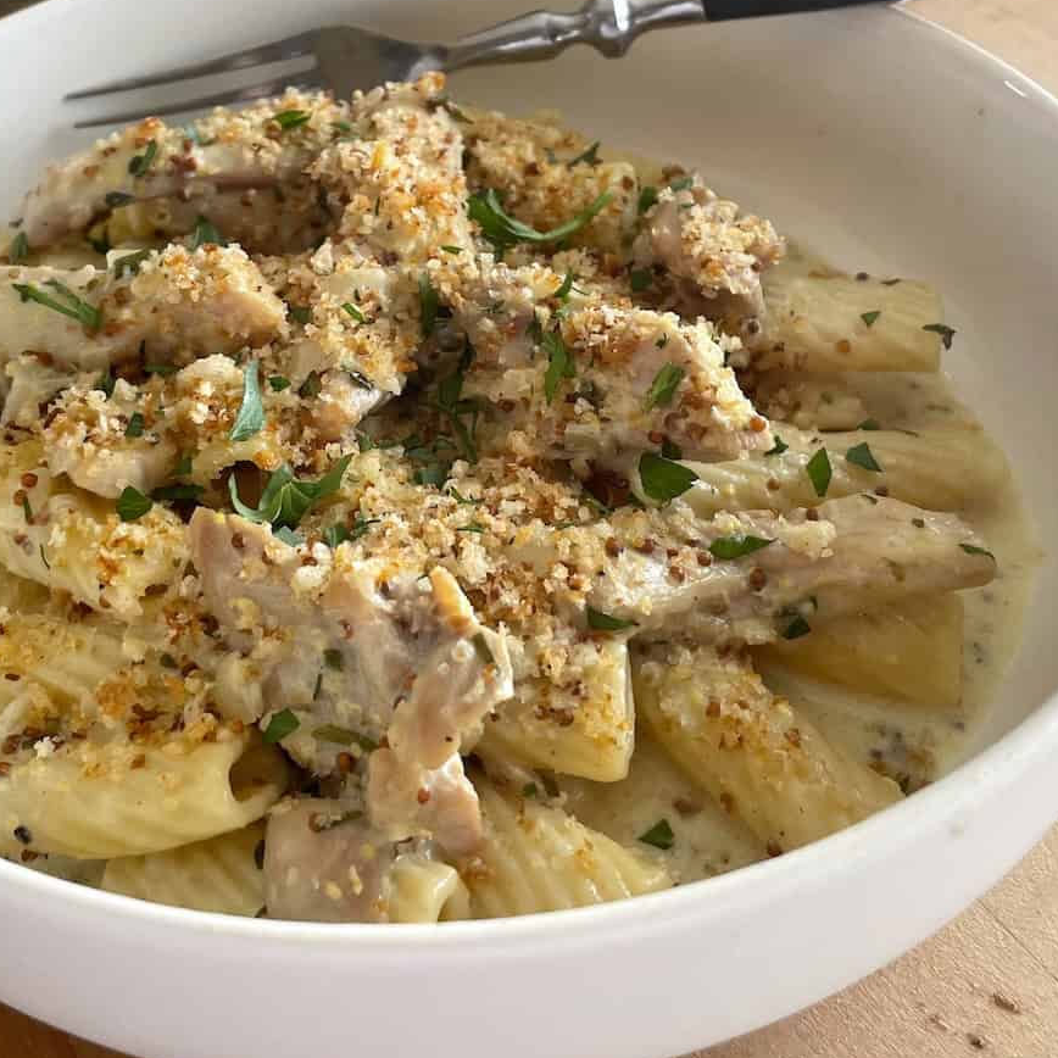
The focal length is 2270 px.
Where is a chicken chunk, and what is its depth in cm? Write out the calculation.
Location: (784, 572)
Endpoints: (592, 591), (983, 547)
Size in the image = sqrt((983 - 592)^2 + (591 - 547)^2) = 393 px
Real size: about 5.4 cm
Depth = focal length * real size / size in the image = 2270 * 5.4 / 393 = 31.2 cm
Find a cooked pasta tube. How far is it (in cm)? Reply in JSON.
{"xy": [102, 772], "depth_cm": 28.6}
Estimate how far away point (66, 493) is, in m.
0.315
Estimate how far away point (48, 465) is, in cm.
32.0
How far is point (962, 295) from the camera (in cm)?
37.0
